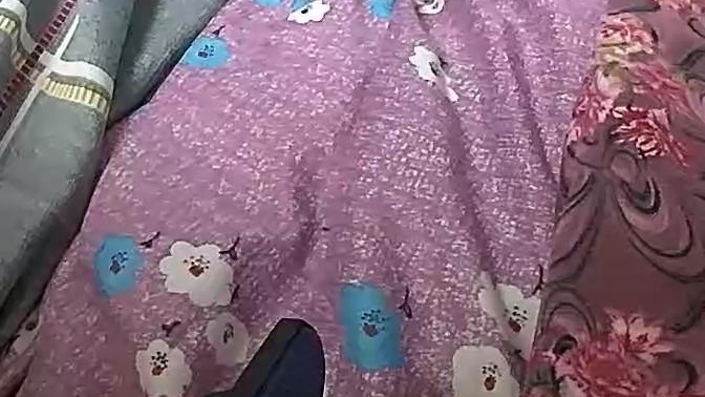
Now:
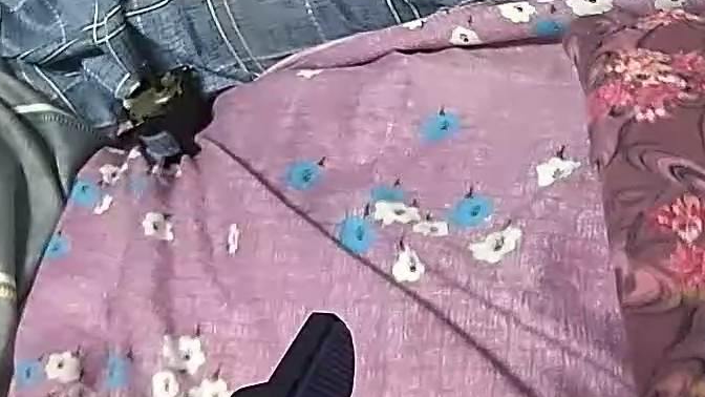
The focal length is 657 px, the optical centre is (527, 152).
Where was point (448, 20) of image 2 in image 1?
out of view
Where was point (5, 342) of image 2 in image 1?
[71, 187]
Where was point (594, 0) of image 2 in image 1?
out of view
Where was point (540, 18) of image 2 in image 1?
out of view
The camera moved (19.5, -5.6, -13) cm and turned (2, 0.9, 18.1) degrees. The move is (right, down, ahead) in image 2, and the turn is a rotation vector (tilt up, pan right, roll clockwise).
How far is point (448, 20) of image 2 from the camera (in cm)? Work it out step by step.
In image 1: out of view, so can't triangulate
Estimated depth ≈ 43.4 cm
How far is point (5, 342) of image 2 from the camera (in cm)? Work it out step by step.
In image 1: (71, 187)
Lens distortion: too large to triangulate
Estimated depth ≈ 32.2 cm
